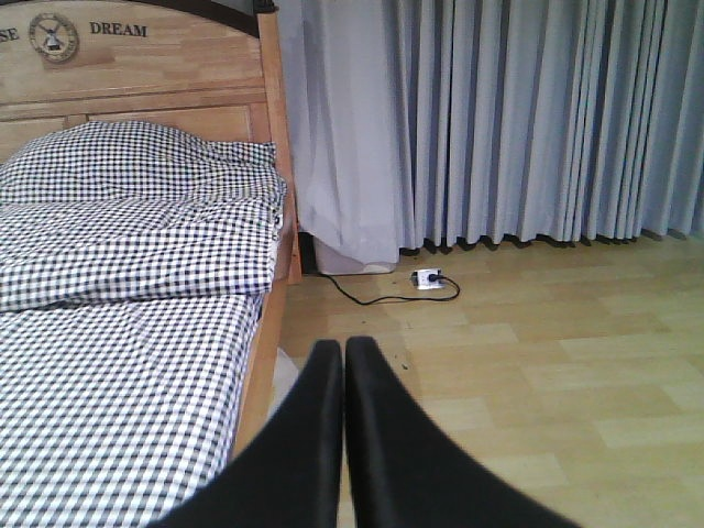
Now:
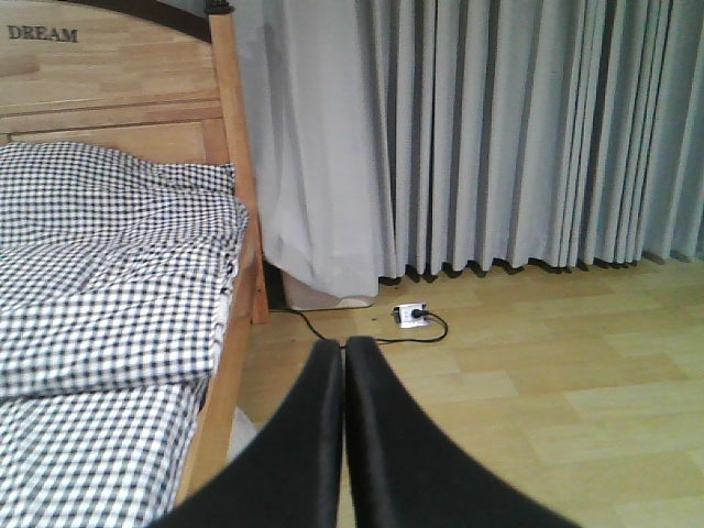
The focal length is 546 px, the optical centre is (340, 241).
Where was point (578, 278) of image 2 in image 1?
[580, 252]
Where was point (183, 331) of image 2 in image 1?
[246, 256]
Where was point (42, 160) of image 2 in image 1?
[117, 135]
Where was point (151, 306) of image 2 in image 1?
[221, 239]
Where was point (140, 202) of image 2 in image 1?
[198, 172]
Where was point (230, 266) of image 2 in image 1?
[277, 219]
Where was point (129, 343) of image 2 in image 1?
[207, 263]
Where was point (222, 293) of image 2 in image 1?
[272, 237]
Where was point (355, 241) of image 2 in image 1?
[379, 213]
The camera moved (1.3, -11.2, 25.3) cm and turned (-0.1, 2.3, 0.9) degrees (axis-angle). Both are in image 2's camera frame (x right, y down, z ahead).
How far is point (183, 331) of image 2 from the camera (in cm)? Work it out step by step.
Same point in image 1: (246, 256)
Lens distortion: small
With the camera's turn undone = (246, 256) rotated by (0.1, -2.3, -0.9) degrees = (224, 257)
Shift in y = 257 - 331 = -74 px
Pixels from centre = 257 - 241 = 16 px
Depth = (focal length * move down - pixels from centre * move ahead) / shift = (546 * (-11.2) - 16 * 25.3) / (-74) = (-6115.2 - 404.8) / (-74) = -6520 / (-74) = 88.1 cm
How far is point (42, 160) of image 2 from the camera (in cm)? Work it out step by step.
Same point in image 1: (117, 135)
Lens distortion: small
With the camera's turn undone = (117, 135) rotated by (0.1, -2.3, -0.9) degrees = (89, 136)
Shift in x = 89 - 42 = 47 px
Pixels from centre = 89 - 340 = -251 px
Depth = (focal length * move right - pixels from centre * move ahead) / shift = (546 * 1.3 - (-251) * 25.3) / 47 = (709.8 - (-6350.3)) / 47 = 7060.1 / 47 = 150.2 cm
